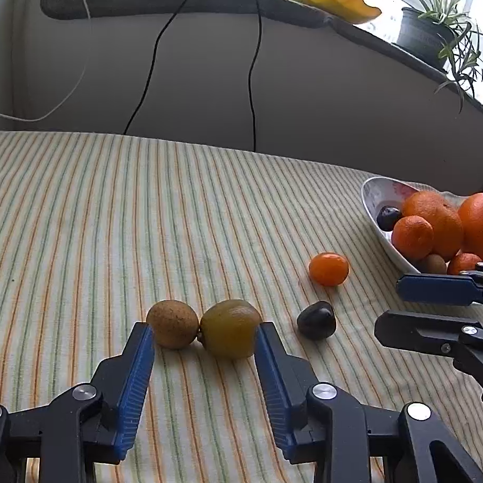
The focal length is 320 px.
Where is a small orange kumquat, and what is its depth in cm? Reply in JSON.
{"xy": [328, 268], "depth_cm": 21.5}
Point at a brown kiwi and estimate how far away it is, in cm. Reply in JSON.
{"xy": [173, 323], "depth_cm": 15.6}
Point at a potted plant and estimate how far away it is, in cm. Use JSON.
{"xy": [426, 31], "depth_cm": 43.1}
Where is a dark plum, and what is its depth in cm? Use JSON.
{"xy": [316, 320], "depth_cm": 17.8}
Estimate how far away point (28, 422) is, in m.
0.066
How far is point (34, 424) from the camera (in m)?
0.066
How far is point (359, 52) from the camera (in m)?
0.425
